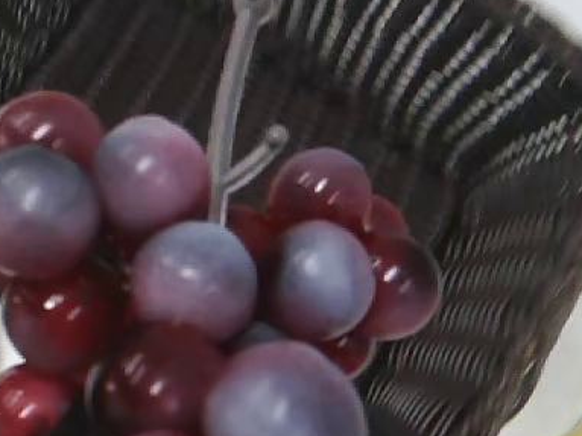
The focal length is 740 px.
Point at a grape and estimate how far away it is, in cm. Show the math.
Pixel: (32, 202)
Endpoints: (33, 146), (33, 278)
Span in pixels = 278 - 146 = 132 px
Actual span ~ 1.9 cm
Distance from the camera = focal length * actual span / span in pixels = 740 * 1.9 / 132 = 10.7 cm
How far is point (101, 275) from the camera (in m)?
0.116
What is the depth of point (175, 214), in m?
0.113
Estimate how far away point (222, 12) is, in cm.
41.2
